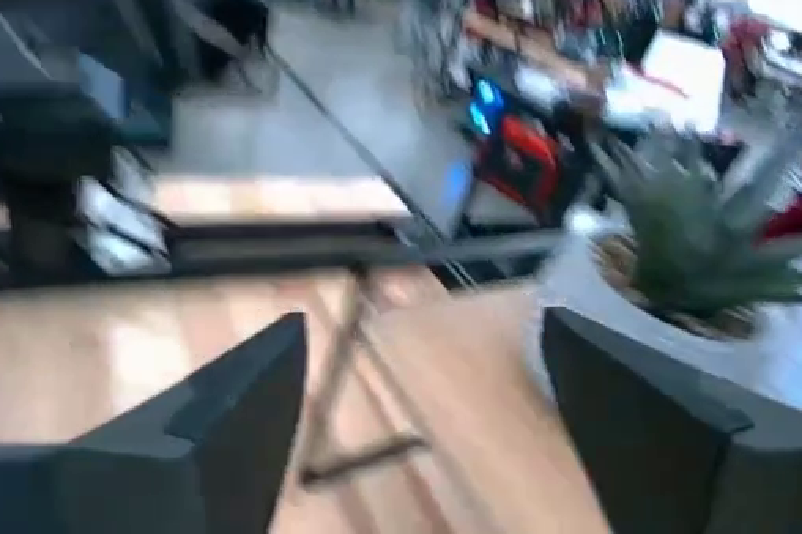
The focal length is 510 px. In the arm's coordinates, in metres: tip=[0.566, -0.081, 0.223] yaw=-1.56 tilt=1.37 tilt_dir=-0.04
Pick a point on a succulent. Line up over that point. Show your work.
Succulent: at (697, 237)
Spot straight below the gripper: below the image
Offset right in the image ≈ 0.105 m
Offset up in the image ≈ 0.074 m
Image right, in the arm's axes = (cos(yaw), sin(yaw)) = (cos(-1.56), sin(-1.56)) = (0.011, -1.000)
Image up, in the arm's axes = (-sin(yaw), cos(yaw)) = (1.000, 0.011)
Move = offset right * image right + offset up * image up = 0.105 * (0.011, -1.000) + 0.074 * (1.000, 0.011) = (0.075, -0.104) m
Goal = tip + move = (0.566, -0.081) + (0.075, -0.104) = (0.641, -0.185) m
Length of the move = sqrt(0.075^2 + (-0.104)^2) = 0.128 m
Already lined up (within 0.02 m)? 0.128 >= 0.02, so no
